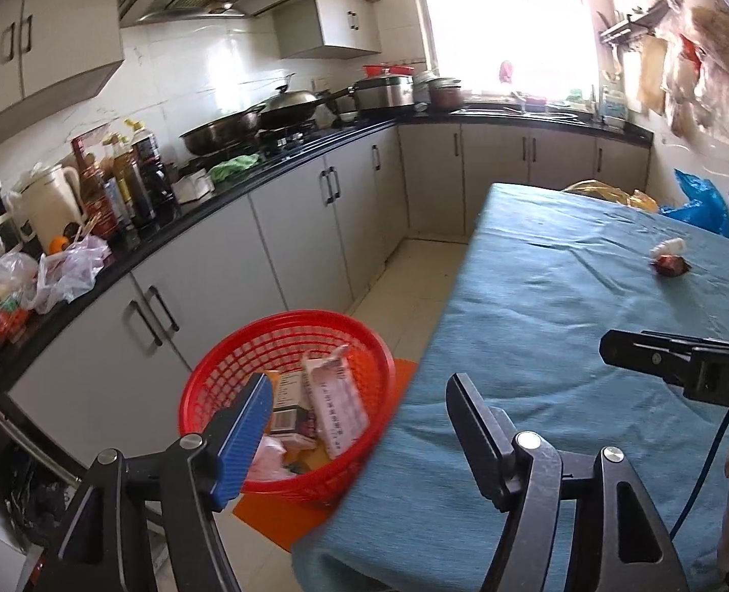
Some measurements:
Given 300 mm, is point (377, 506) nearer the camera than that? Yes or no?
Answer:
Yes.
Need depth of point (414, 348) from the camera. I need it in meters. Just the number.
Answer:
1.229
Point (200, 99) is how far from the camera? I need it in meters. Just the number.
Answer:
1.020
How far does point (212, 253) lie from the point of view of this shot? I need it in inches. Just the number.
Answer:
27.8
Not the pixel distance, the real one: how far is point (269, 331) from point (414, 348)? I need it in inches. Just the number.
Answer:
37.5
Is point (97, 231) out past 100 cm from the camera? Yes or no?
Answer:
No.
